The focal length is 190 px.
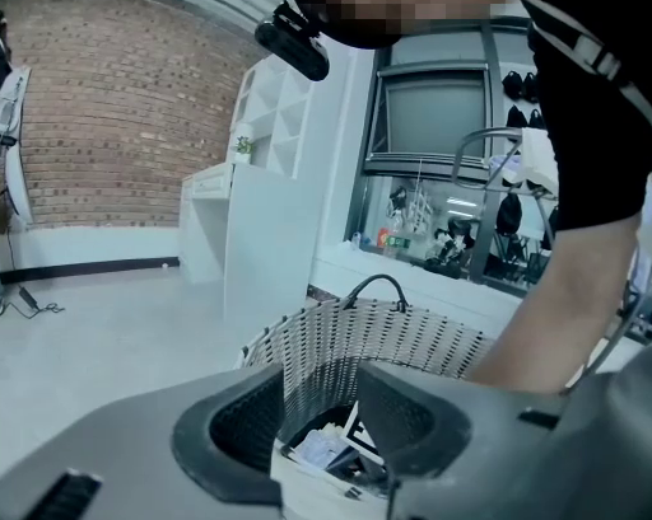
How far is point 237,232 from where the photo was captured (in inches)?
31.50

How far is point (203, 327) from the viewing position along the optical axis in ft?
2.56

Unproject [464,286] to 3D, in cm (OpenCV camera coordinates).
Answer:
(79.7, 14.8, 96.9)

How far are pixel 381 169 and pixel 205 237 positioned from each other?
1351 mm

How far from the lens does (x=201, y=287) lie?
1.15m

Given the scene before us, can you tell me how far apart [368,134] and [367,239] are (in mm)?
846

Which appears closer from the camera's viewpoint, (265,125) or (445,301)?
(445,301)

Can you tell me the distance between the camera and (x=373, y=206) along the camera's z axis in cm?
161.5

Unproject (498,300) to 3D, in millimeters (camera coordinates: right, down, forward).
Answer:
(938, 212, 830)

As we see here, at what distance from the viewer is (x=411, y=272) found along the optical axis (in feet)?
3.69

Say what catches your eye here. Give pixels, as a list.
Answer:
- brick wall [102, 107]

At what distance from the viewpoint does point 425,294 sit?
938 millimetres

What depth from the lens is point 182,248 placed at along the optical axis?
4.302 feet

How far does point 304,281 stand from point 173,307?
2.655ft

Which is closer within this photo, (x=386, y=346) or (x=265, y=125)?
(x=386, y=346)

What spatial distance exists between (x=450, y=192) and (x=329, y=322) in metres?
1.41

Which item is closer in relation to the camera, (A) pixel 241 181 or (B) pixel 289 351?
(B) pixel 289 351

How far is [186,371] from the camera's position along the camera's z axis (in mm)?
514
